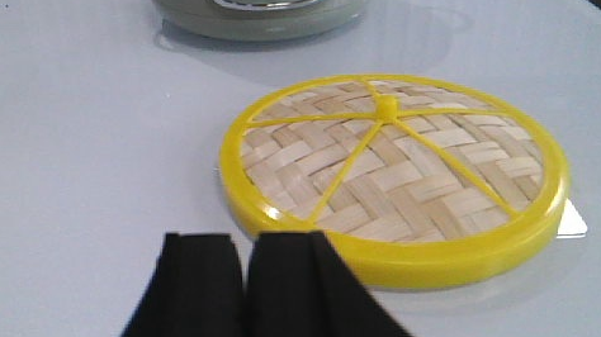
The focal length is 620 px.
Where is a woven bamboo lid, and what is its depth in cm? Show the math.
Location: (394, 176)
Opposite edges: (223, 181), (568, 181)
Size in the image = 568 − 223 = 345 px
Real size ≈ 20.5 cm
Depth = focal length × real size / size in the image = 620 × 20.5 / 345 = 36.8 cm
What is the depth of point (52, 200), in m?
0.412
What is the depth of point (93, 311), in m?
0.328
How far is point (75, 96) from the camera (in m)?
0.539
